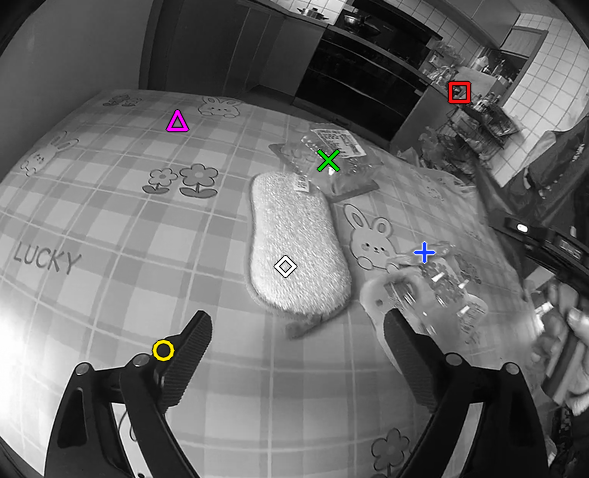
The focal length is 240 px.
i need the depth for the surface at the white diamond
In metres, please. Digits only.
0.179
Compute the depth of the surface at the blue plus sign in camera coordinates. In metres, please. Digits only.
0.261
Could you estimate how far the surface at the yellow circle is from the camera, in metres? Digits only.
0.068
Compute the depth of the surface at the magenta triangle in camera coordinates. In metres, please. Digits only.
0.278
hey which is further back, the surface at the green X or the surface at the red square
surface at the red square
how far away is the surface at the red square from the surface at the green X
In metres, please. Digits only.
2.104
